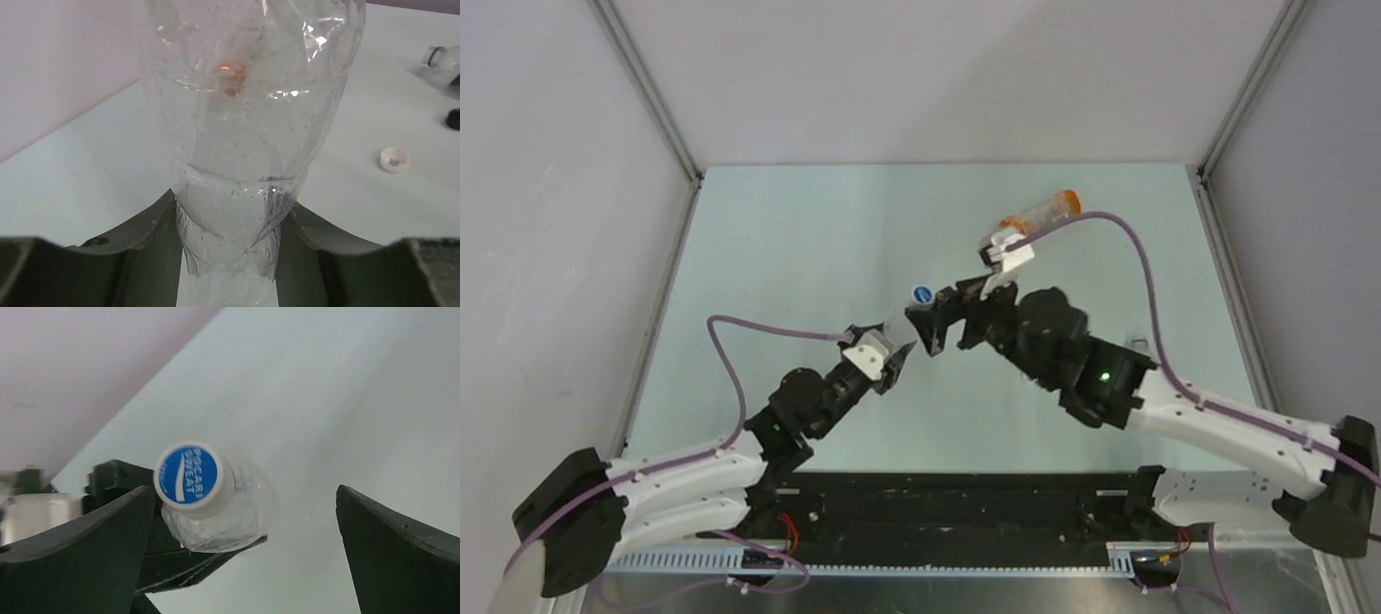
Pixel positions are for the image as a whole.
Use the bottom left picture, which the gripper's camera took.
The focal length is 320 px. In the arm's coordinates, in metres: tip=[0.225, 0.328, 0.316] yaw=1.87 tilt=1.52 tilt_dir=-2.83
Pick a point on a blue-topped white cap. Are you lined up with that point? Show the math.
Blue-topped white cap: pixel (190, 475)
Going straight down, the gripper lands at: (243, 492)
Error right in the picture ≈ -0.015 m
Error up in the picture ≈ -0.003 m
Picture right, in the arm's axes = (cos(yaw), sin(yaw)) = (cos(1.87), sin(1.87)) = (-0.295, 0.956)
Picture up, in the arm's axes = (-sin(yaw), cos(yaw)) = (-0.956, -0.295)
Move = error right × picture right + error up × picture up = -0.015 × (-0.295, 0.956) + (-0.003) × (-0.956, -0.295) = (0.007, -0.013) m
New position = tip + move = (0.225, 0.328) + (0.007, -0.013) = (0.232, 0.315) m
Distance to move = √(0.007² + (-0.013)²) = 0.015 m
Lined up (within 0.02 m)? 0.015 < 0.02, so yes
